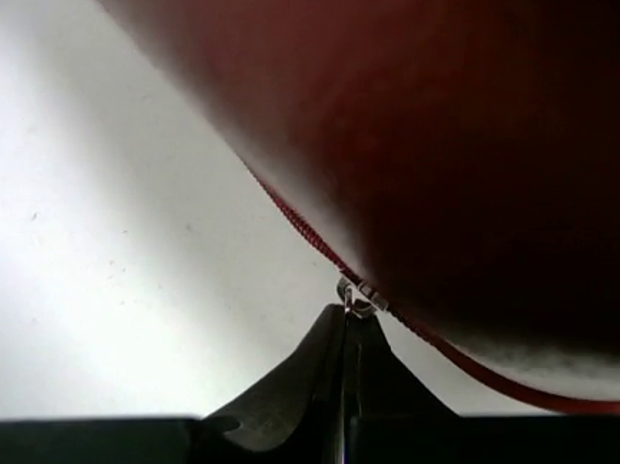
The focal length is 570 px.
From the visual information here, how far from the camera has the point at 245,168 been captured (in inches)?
11.83

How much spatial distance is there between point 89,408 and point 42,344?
5.1cm

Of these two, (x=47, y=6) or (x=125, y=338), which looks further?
(x=47, y=6)

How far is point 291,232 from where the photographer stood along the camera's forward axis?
0.280 meters

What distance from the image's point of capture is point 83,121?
1.180ft

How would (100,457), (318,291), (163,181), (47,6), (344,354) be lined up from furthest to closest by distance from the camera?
(47,6) > (163,181) > (318,291) > (344,354) > (100,457)

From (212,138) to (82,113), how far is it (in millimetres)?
101

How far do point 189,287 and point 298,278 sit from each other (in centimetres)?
6.1

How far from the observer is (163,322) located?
29.6cm

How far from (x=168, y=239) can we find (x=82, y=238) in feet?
0.196

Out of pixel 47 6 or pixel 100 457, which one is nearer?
pixel 100 457

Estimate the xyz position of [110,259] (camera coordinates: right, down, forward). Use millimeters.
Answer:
(-108, 15, 322)

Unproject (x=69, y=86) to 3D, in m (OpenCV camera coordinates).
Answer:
(-0.151, -0.092, 0.373)

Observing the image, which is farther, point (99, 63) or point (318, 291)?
point (99, 63)

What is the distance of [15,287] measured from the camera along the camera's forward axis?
34.6 centimetres

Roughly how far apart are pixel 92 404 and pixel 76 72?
0.206 metres

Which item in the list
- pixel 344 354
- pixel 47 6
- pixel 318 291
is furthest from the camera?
pixel 47 6

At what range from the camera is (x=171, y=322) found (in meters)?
0.295

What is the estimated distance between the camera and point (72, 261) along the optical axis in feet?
1.093

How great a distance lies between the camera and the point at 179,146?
1.060 feet

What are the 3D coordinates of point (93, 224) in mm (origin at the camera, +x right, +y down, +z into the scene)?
(-122, -4, 334)

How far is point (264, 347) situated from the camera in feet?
0.884

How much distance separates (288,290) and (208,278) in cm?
4.6
